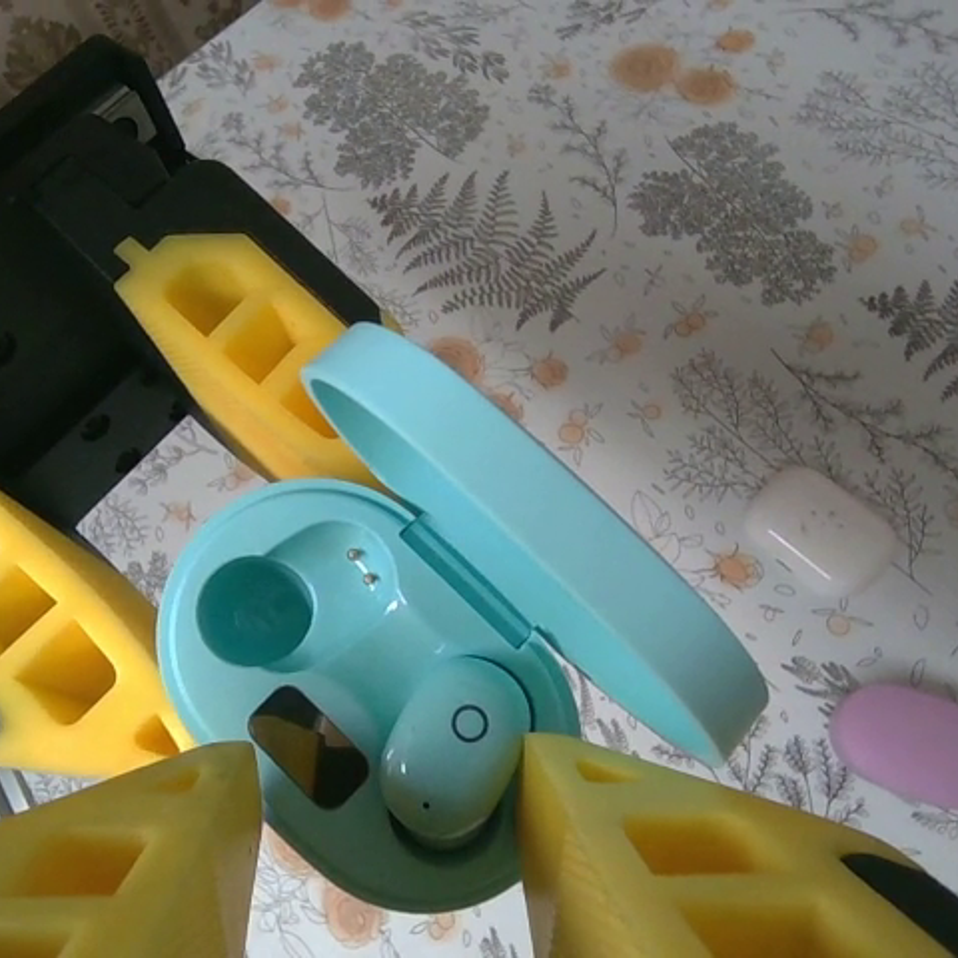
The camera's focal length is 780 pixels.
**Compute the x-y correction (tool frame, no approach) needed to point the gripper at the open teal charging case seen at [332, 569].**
left by 0.7 cm, up by 1.6 cm

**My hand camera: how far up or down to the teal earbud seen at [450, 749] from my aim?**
up by 0.6 cm

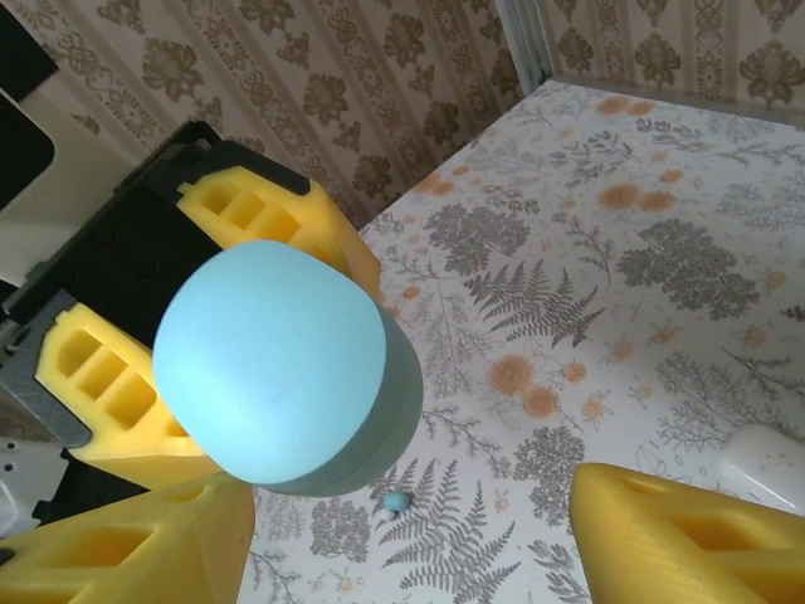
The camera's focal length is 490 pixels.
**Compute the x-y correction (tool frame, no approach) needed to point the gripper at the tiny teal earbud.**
left by 0.9 cm, down by 25.4 cm

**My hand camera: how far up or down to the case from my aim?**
up by 2.5 cm

